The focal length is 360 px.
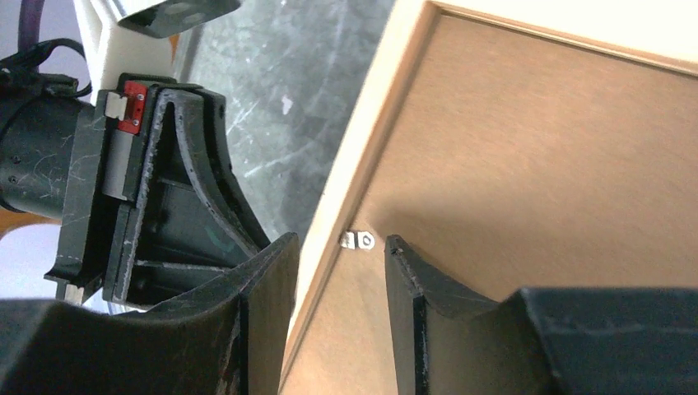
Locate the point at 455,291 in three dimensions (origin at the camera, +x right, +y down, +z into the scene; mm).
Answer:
(24, 23, 85)

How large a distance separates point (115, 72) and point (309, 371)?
0.174m

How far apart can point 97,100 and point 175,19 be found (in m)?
0.048

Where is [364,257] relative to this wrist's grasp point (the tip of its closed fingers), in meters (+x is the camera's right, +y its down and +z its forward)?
(0.010, 0.010, 0.020)

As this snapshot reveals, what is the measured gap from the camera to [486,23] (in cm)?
12.6

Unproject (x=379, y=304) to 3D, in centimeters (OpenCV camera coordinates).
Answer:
(1.1, 4.9, 16.3)

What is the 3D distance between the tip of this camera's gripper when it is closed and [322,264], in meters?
0.038

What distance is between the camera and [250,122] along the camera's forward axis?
0.852 feet

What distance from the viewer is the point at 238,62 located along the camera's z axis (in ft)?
0.891

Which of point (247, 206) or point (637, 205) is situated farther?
point (247, 206)

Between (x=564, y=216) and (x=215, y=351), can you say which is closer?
(x=215, y=351)

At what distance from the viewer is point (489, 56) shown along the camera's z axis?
0.125 metres

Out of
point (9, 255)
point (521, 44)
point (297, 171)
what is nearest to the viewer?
point (521, 44)

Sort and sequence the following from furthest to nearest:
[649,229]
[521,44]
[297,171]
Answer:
[297,171]
[521,44]
[649,229]

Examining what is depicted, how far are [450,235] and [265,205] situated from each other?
14.9 cm

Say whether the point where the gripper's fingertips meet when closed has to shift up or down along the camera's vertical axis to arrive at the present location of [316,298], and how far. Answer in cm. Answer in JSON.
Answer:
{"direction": "down", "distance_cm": 3.6}

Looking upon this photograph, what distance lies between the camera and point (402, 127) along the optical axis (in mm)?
152

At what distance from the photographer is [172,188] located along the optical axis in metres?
0.161

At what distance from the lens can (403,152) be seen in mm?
152

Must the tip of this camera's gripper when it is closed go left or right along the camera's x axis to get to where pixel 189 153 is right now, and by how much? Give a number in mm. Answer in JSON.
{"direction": "left", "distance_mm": 62}

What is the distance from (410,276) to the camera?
0.313 ft

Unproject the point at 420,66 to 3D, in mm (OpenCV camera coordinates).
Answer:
(26, -53, 145)

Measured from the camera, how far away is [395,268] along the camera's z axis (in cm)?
10.7

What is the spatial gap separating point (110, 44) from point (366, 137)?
103 mm

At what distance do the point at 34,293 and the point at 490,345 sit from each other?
0.844 metres

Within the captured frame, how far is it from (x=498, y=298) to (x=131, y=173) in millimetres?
149

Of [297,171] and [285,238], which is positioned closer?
[285,238]
